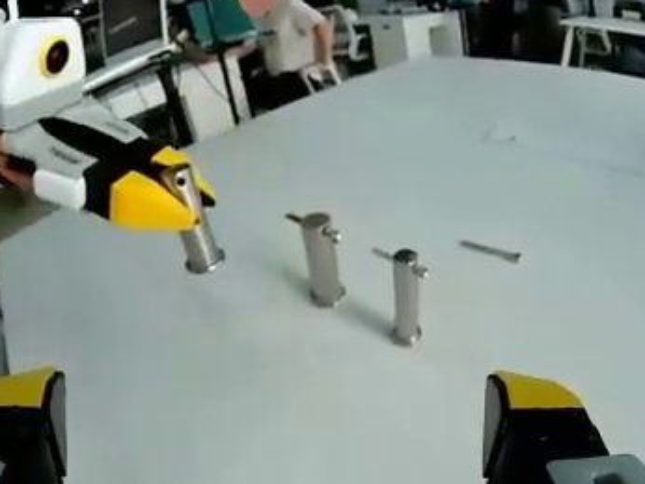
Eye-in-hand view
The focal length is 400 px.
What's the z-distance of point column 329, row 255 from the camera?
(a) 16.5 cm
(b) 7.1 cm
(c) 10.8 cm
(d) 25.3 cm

d

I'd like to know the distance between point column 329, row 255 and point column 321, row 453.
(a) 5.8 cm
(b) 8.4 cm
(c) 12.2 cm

c

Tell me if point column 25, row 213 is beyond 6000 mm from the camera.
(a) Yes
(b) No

b

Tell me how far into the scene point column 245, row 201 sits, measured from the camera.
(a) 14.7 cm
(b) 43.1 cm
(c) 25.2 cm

b

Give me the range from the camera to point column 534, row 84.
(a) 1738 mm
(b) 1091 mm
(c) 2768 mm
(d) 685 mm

d

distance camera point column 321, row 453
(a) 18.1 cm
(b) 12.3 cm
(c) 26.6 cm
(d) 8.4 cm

a

